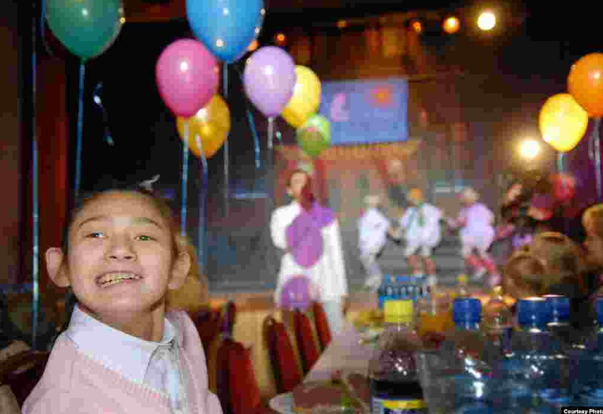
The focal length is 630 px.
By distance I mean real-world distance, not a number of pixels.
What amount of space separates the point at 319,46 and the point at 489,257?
3.09 metres

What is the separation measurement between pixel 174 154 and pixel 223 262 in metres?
1.40

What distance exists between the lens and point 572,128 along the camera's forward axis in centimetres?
453

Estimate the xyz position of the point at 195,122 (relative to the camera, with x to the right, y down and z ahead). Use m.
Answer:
(-0.83, -0.66, 4.97)

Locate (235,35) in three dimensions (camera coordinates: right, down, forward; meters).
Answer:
(-0.35, -0.90, 3.32)

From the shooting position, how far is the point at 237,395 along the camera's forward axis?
127cm

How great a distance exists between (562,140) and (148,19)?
4.31 meters

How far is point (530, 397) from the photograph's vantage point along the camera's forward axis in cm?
93

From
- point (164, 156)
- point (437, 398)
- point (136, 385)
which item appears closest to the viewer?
point (136, 385)

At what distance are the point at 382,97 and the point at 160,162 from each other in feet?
8.79

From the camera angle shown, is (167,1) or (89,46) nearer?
(89,46)

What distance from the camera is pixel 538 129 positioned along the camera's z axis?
702 cm

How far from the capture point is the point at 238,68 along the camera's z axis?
7490 millimetres

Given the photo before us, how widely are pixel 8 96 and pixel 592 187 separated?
19.9 ft

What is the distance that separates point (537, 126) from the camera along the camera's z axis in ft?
23.1

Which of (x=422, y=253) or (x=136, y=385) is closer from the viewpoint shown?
(x=136, y=385)

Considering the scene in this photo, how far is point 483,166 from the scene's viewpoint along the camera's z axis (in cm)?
708

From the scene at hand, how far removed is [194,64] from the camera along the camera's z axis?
379 cm

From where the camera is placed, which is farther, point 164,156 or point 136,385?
point 164,156

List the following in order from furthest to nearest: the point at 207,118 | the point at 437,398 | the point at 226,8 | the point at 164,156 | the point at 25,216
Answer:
1. the point at 164,156
2. the point at 25,216
3. the point at 207,118
4. the point at 226,8
5. the point at 437,398

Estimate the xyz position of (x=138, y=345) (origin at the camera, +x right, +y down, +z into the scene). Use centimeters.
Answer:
(-20, 17, 77)

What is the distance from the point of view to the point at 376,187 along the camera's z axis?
716 cm

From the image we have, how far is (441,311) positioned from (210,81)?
79.9 inches
